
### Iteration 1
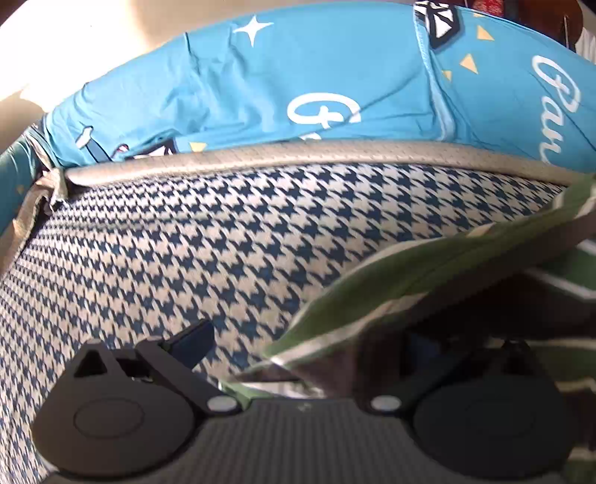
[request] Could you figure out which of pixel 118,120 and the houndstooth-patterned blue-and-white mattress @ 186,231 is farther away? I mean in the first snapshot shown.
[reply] Pixel 118,120 is further away.

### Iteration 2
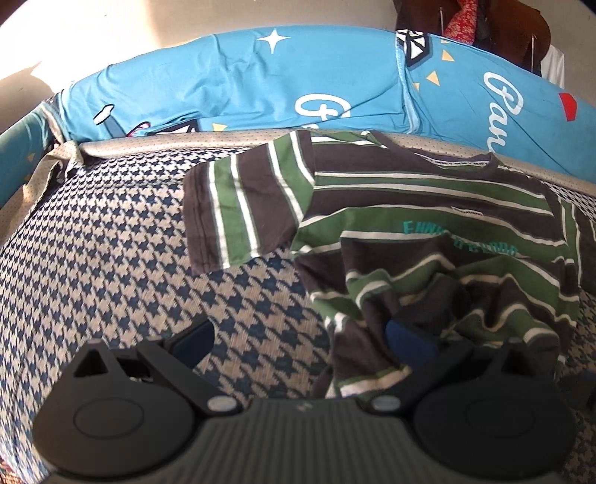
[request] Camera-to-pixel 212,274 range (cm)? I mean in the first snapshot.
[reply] Approximately 20.8 cm.

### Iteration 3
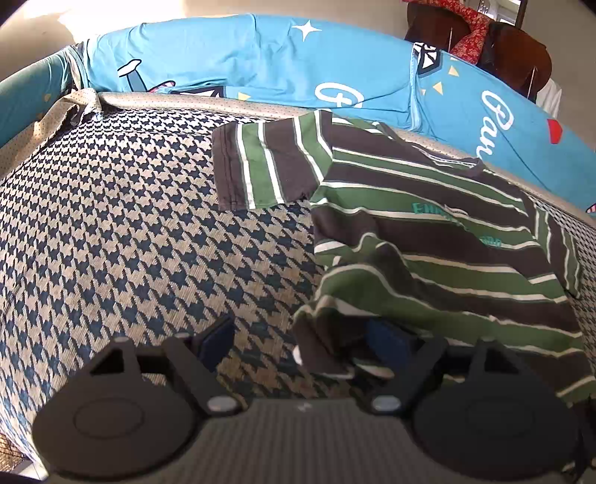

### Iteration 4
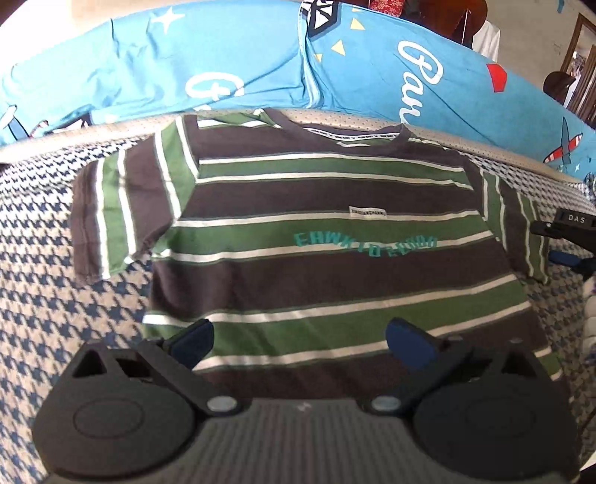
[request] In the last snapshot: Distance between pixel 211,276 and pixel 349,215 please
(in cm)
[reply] Estimated: 13.0 cm.

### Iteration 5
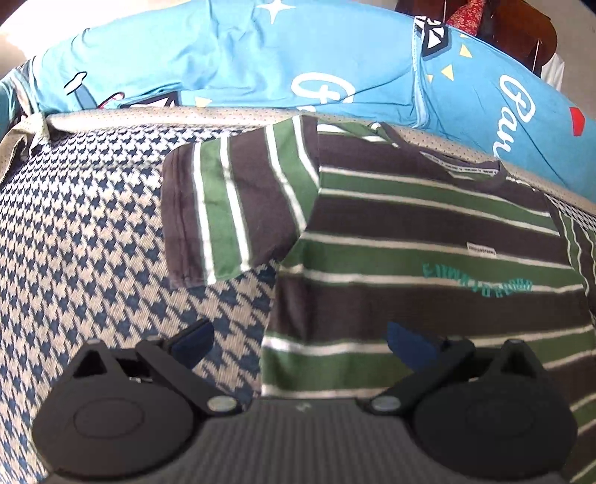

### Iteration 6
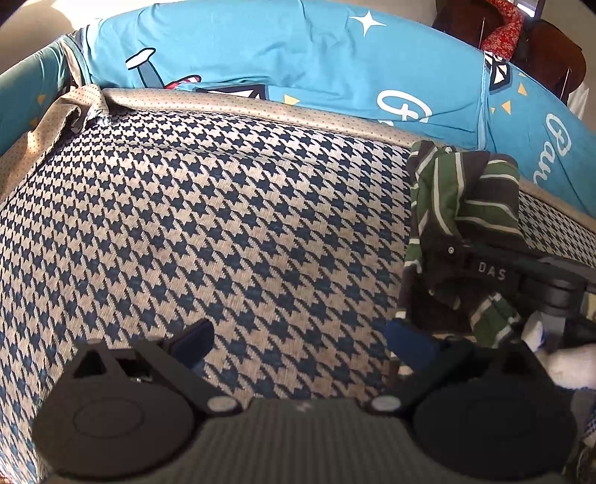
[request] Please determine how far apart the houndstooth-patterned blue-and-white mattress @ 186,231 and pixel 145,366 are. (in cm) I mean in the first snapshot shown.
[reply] About 18.0 cm, straight-line.
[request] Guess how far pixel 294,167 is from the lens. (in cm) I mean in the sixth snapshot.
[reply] 27.7 cm, roughly.
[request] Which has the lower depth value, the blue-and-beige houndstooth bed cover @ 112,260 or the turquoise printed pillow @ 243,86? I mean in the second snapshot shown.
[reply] I'd say the blue-and-beige houndstooth bed cover.
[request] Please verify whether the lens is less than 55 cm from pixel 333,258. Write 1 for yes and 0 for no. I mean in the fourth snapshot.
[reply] 1
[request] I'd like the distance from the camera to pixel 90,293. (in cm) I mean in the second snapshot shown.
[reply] About 22.0 cm from the camera.
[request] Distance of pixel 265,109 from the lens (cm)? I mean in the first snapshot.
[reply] Looks like 27.5 cm.
